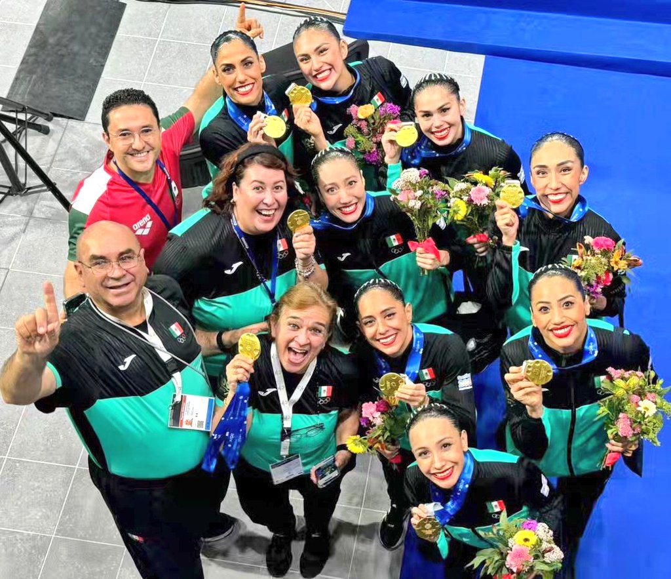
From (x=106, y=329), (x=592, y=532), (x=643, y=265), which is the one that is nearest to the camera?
(x=106, y=329)

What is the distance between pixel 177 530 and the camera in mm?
4508

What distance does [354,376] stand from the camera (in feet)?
14.5

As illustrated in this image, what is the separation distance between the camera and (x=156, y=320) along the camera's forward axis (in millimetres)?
4180

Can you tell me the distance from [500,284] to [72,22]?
16.6 ft

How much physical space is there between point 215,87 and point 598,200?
9.43 feet

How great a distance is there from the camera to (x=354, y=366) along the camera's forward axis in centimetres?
441

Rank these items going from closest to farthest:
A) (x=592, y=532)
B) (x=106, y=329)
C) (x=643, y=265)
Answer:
(x=106, y=329)
(x=592, y=532)
(x=643, y=265)

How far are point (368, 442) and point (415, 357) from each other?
479 millimetres

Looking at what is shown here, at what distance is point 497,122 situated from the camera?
22.8 ft

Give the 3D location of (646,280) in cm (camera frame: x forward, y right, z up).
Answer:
(605, 213, 6)

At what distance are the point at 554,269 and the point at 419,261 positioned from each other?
2.40ft

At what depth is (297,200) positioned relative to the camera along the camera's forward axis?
4.84m

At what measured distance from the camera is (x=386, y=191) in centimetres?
500

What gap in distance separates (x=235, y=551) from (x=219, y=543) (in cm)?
11

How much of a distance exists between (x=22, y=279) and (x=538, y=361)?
413 cm

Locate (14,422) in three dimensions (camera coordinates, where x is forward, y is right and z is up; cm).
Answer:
(589, -214, -89)

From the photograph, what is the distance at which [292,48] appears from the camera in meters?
6.55

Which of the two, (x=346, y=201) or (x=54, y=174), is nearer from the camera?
(x=346, y=201)

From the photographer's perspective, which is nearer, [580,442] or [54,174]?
[580,442]

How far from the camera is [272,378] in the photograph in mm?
4270

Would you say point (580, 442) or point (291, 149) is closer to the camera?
point (580, 442)

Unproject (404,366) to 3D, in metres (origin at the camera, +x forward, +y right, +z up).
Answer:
(4.41, 0.35, -0.38)
